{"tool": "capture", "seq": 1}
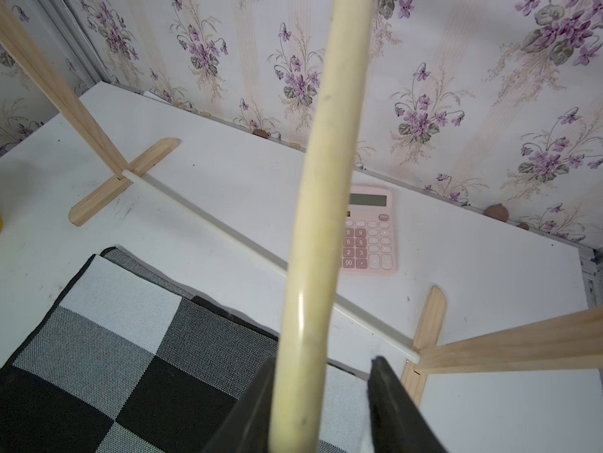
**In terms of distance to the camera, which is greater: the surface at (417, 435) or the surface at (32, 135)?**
The surface at (32, 135).

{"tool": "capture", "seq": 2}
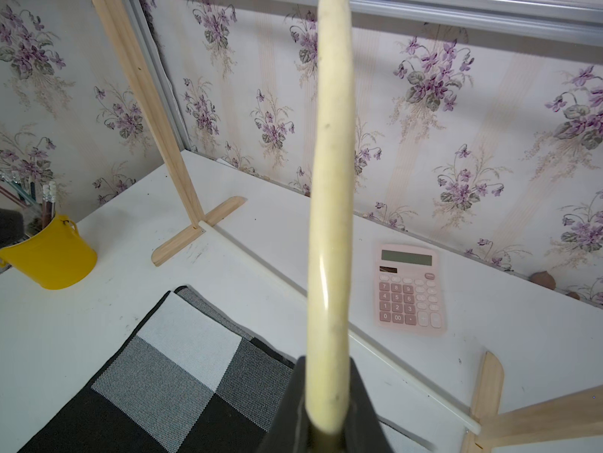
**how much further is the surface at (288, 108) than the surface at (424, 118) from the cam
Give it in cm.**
13 centimeters.

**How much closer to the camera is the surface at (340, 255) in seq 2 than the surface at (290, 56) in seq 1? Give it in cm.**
39 centimeters.

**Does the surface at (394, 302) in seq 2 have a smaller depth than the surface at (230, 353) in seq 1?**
No.

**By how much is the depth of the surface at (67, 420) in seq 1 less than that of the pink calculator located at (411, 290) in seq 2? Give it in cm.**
12 centimeters.

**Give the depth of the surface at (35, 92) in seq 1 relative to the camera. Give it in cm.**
60 centimeters.

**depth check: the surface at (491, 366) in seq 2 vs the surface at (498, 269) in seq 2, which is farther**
The surface at (498, 269) in seq 2.

